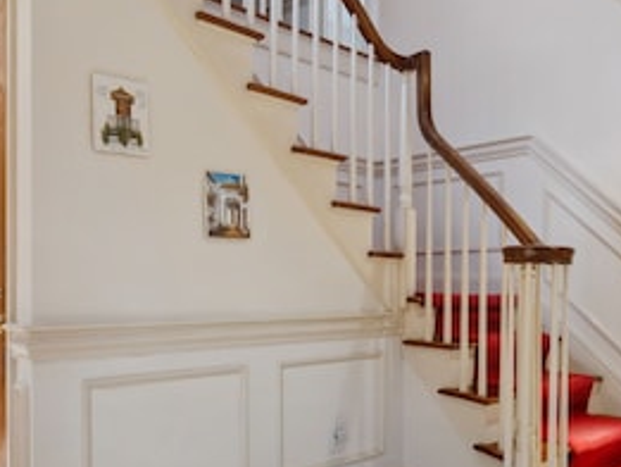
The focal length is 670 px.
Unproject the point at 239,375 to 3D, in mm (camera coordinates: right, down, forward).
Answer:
(-284, 578, 2690)

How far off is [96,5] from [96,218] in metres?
0.72

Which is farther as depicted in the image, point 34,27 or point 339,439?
point 339,439

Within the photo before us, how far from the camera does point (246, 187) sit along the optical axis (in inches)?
109

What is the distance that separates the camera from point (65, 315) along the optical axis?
224cm

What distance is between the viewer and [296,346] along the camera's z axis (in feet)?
9.54

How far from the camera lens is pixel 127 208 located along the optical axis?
2405 mm

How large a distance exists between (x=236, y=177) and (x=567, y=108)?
2.19m

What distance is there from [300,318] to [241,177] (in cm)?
65

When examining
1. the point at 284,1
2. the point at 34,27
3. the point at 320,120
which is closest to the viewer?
the point at 34,27

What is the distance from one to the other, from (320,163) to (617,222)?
1.74 m

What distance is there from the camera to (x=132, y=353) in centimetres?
238

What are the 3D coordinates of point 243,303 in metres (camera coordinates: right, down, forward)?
(-0.27, 0.29, 2.73)

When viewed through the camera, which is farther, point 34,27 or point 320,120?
point 320,120

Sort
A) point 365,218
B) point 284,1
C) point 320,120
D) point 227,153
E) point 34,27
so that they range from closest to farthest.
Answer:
point 34,27 < point 227,153 < point 365,218 < point 320,120 < point 284,1

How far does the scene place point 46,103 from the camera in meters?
2.25

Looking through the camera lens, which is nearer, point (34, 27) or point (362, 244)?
point (34, 27)

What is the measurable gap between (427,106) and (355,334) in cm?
116

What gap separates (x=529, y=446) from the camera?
2399mm

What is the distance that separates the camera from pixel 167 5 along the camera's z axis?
258 centimetres

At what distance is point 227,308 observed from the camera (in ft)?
8.77

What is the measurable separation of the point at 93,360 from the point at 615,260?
274 cm

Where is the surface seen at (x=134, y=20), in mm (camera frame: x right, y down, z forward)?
(-614, -737, 2493)
